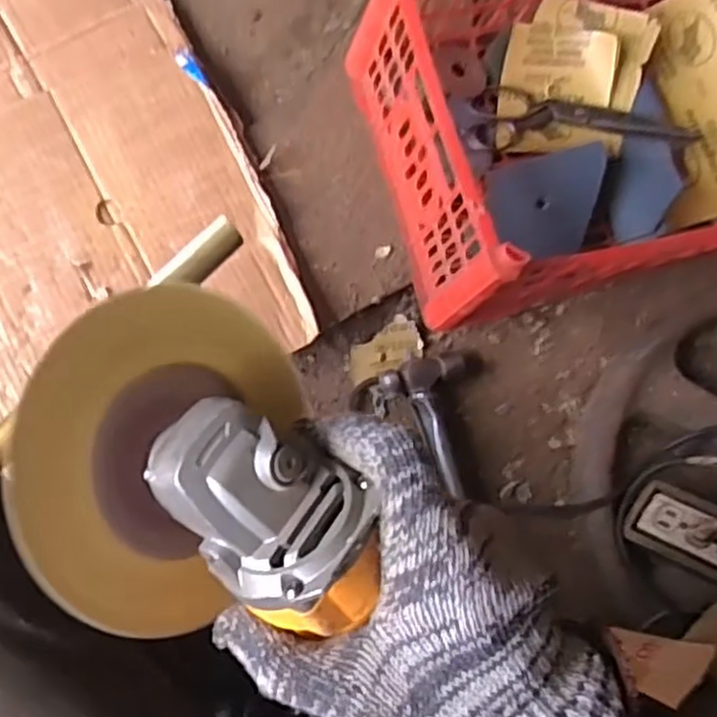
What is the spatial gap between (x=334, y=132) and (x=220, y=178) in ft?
0.45

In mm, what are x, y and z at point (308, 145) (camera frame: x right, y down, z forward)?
(-59, -211, 790)

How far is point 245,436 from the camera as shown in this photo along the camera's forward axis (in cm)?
27.3

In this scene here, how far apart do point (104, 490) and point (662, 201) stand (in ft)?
2.23

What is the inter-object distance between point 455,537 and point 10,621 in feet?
0.67

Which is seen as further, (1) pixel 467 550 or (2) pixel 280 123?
(2) pixel 280 123

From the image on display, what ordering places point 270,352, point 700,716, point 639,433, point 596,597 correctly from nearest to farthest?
point 270,352 → point 700,716 → point 596,597 → point 639,433

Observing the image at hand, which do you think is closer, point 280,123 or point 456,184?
point 456,184

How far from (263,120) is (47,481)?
1.916ft

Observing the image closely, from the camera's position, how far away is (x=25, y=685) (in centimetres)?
29.1

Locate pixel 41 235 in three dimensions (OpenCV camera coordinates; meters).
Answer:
(-0.295, -0.113, 0.661)

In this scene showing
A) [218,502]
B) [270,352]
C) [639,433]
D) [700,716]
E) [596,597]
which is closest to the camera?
[218,502]

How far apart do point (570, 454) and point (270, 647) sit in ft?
1.96

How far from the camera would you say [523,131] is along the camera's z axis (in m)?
0.84

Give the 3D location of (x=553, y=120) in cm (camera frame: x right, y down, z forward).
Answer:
(18.6, -23.1, 83.5)

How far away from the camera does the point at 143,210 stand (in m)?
0.70

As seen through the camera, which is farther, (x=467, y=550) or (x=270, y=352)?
(x=270, y=352)

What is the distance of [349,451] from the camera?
0.946 feet

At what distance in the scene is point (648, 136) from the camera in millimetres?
844

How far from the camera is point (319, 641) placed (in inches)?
10.86

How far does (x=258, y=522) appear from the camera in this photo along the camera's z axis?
0.27 metres

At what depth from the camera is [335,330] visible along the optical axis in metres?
0.76

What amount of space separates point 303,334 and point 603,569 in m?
0.39
